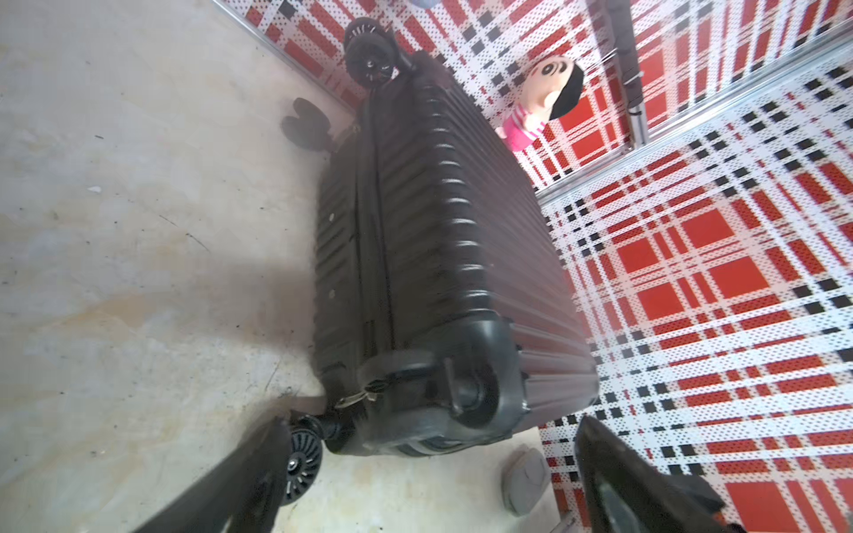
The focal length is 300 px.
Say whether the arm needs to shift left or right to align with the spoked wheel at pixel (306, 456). left
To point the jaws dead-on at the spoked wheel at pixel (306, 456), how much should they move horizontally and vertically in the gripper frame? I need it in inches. left: 3.9; down: 6.0
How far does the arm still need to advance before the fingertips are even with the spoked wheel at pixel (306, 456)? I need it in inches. 3.5
